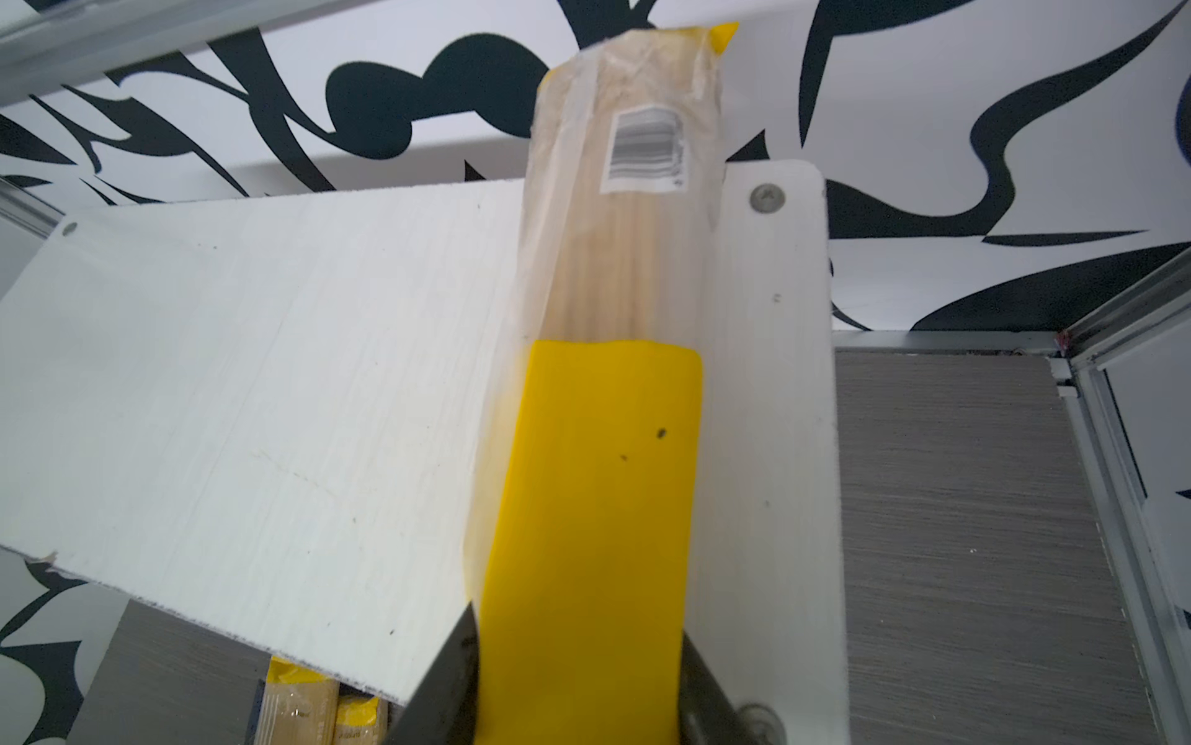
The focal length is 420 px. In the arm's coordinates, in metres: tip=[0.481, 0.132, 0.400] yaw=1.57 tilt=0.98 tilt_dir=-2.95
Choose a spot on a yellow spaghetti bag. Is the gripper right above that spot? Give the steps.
Yellow spaghetti bag: pixel (612, 452)
Where the gripper would land: (565, 614)
Error right in the image ≈ 0.016 m
Error up in the image ≈ 0.027 m
Image right, in the arm's axes = (cos(yaw), sin(yaw)) = (cos(1.57), sin(1.57)) = (0.001, 1.000)
Image up, in the arm's axes = (-sin(yaw), cos(yaw)) = (-1.000, 0.001)
Move = error right · image right + error up · image up = 0.016 · (0.001, 1.000) + 0.027 · (-1.000, 0.001) = (-0.027, 0.016) m
New position = tip + move = (0.481, 0.132) + (-0.027, 0.016) = (0.454, 0.148) m
Distance to move = √((-0.027)² + 0.016²) = 0.031 m
Lined up (within 0.02 m)? 0.031 ≥ 0.02, so no
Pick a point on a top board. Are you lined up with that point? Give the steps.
Top board: pixel (291, 354)
Where the gripper would land: (565, 614)
Error right in the image ≈ -0.141 m
Error up in the image ≈ 0.102 m
Image right, in the arm's axes = (cos(yaw), sin(yaw)) = (cos(1.57), sin(1.57)) = (0.001, 1.000)
Image up, in the arm's axes = (-sin(yaw), cos(yaw)) = (-1.000, 0.001)
Move = error right · image right + error up · image up = -0.141 · (0.001, 1.000) + 0.102 · (-1.000, 0.001) = (-0.102, -0.141) m
New position = tip + move = (0.481, 0.132) + (-0.102, -0.141) = (0.379, -0.009) m
Distance to move = √((-0.102)² + (-0.141)²) = 0.174 m
Lined up (within 0.02 m)? 0.174 ≥ 0.02, so no
